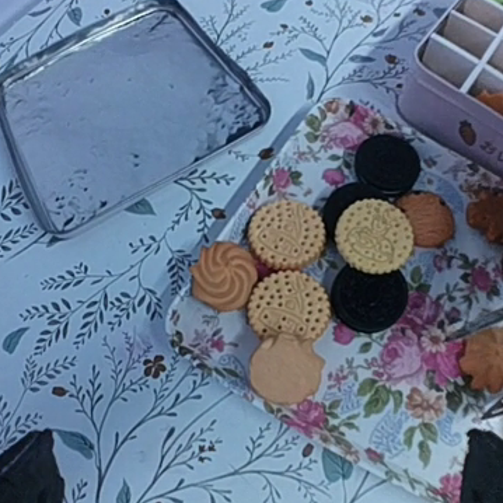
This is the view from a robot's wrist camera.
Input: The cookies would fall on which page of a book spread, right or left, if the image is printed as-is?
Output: right
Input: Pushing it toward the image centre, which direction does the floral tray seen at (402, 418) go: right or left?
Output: left
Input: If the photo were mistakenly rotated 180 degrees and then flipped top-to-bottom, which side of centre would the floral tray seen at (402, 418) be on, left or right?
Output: left
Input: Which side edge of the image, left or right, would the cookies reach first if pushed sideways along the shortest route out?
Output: right
